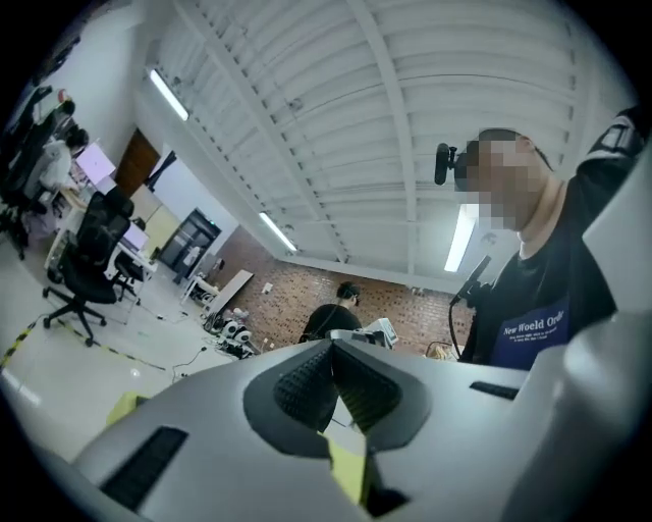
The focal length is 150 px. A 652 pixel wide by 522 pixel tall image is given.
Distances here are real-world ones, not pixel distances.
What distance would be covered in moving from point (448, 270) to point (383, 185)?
1.541 metres

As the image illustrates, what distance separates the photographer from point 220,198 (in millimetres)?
3047

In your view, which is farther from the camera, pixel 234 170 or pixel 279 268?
pixel 279 268

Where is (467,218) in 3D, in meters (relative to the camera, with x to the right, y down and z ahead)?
(1.364, -0.434, 1.195)

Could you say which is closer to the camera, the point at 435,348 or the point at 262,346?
the point at 435,348

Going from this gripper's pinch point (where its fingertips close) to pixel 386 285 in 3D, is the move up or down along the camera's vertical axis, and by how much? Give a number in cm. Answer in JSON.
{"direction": "down", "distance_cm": 41.5}

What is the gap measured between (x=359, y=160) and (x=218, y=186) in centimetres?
311.4

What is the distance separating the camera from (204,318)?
304.2 centimetres

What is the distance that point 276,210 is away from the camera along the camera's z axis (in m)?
3.293

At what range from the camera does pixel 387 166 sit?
1580 mm

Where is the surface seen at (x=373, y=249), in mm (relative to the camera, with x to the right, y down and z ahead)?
(896, -267, 3062)

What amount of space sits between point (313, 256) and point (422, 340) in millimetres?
3309

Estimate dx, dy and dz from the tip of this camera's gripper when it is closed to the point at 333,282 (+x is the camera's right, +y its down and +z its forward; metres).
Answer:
(0.088, 0.417, 3.366)

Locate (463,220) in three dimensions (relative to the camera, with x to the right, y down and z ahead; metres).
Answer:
(1.351, -0.422, 1.241)

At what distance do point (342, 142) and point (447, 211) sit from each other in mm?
1579

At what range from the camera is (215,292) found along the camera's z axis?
3702 millimetres

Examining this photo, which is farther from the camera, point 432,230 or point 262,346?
point 262,346

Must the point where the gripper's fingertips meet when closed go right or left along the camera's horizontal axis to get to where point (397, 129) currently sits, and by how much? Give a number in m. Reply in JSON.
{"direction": "right", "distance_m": 0.602}

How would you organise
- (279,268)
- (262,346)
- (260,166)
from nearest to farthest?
(260,166) < (262,346) < (279,268)

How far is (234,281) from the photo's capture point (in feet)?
15.814

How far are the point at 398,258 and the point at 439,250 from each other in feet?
2.653

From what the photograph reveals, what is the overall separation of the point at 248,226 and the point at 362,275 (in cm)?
309.3

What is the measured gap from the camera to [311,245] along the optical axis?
4.032 metres

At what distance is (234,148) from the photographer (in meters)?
2.105

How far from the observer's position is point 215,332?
8.778 ft

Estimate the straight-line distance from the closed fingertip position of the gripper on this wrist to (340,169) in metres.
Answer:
2.195

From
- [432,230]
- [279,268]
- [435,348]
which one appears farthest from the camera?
[279,268]
